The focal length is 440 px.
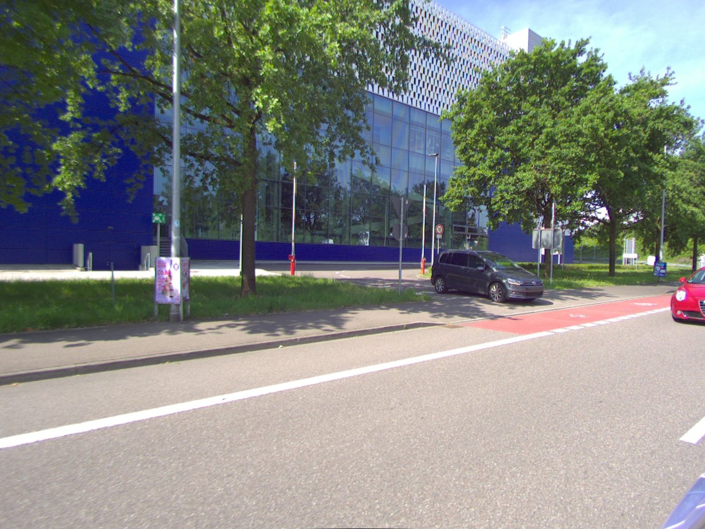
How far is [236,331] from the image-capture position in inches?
318

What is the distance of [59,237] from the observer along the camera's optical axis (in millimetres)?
22684

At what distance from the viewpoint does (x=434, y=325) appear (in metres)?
9.86

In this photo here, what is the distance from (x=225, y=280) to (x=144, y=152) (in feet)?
19.0

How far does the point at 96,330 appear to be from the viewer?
7.67m

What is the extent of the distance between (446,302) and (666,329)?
18.6 feet

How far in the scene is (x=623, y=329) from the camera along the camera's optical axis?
948cm

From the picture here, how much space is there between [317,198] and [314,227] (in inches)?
239

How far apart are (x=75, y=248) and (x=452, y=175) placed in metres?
21.8

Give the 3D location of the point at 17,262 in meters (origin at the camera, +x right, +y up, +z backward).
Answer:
(-16.27, 0.07, -21.70)

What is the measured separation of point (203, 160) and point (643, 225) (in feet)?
129

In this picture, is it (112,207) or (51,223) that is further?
(112,207)

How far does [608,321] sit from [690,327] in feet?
5.34

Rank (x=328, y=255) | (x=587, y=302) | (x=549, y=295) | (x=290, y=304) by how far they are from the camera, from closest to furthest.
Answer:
(x=290, y=304), (x=587, y=302), (x=549, y=295), (x=328, y=255)

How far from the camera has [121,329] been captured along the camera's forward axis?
7.87 meters

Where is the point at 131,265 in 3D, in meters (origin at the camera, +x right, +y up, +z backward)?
(-12.32, -0.03, -24.81)

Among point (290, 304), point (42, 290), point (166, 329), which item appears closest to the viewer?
point (166, 329)

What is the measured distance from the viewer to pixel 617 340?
8.20m

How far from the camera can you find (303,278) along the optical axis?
803 inches

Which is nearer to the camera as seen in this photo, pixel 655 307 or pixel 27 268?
pixel 655 307

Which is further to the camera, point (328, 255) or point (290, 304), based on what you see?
point (328, 255)

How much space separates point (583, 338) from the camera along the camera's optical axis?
8350 mm

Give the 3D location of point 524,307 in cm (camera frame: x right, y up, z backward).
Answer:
(531, -126, -1337)
